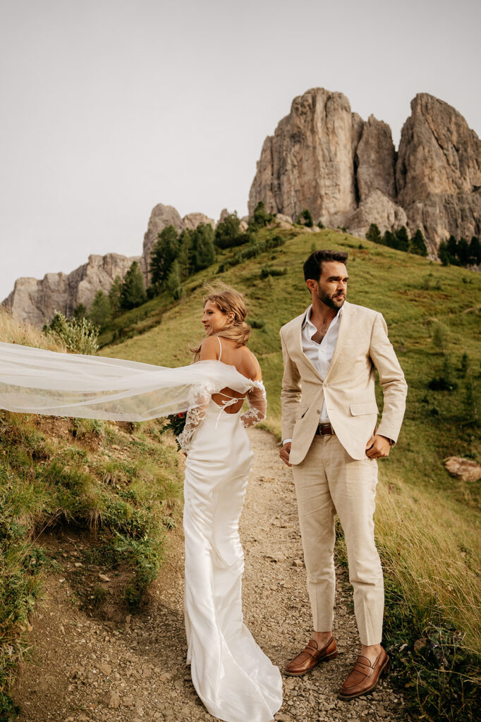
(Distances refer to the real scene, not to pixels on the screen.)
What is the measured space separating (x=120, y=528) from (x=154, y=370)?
5.90 feet

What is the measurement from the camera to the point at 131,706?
267 cm

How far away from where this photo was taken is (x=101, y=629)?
10.7 ft

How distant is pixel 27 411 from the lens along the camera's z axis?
136 inches

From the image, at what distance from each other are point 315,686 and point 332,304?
257 cm

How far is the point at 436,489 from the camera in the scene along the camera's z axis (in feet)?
48.7

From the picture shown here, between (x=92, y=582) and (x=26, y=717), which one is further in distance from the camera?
(x=92, y=582)

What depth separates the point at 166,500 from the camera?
5590 mm

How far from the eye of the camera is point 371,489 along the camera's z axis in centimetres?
293

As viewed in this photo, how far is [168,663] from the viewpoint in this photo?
3.11 metres

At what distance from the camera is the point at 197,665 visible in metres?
2.80

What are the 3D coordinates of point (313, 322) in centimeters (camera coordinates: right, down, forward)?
(55, -29, 331)

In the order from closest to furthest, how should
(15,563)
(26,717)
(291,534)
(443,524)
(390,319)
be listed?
(26,717)
(15,563)
(291,534)
(443,524)
(390,319)

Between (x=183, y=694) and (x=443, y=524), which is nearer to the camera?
(x=183, y=694)

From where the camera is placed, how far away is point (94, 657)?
9.87ft

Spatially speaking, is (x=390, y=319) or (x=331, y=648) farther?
(x=390, y=319)

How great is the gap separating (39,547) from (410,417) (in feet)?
64.2

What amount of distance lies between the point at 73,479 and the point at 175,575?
1.43m

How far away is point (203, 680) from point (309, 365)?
213 centimetres

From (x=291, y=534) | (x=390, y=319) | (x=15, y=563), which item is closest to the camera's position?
(x=15, y=563)

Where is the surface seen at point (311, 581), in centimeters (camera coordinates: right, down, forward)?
(51, 158, 313)

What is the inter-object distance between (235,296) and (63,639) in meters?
2.78

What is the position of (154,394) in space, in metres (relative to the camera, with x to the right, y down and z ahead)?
(-0.68, 0.26, 3.46)
